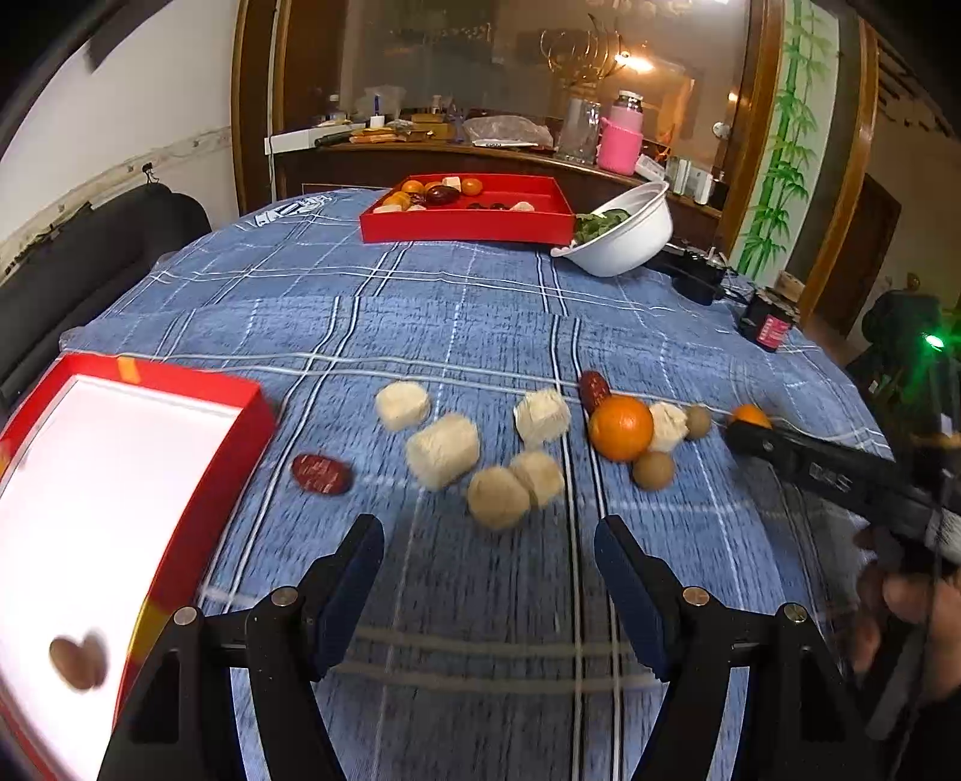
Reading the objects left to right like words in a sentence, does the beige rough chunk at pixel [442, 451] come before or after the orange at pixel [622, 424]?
before

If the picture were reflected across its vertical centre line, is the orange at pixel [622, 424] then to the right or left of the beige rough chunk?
left

